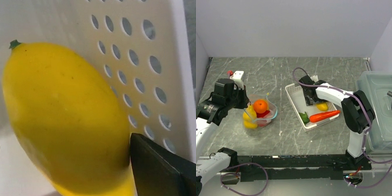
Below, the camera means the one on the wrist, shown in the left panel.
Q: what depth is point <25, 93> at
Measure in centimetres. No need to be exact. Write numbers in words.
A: twelve centimetres
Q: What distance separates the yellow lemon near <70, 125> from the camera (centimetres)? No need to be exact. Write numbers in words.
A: eleven centimetres
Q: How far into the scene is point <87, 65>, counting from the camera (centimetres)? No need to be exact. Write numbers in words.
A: thirteen centimetres
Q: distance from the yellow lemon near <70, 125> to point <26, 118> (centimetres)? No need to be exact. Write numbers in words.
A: two centimetres
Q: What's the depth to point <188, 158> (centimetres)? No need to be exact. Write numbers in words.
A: twelve centimetres
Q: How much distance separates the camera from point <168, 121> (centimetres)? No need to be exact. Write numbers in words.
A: twelve centimetres
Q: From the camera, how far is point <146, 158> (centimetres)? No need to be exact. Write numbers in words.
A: twelve centimetres
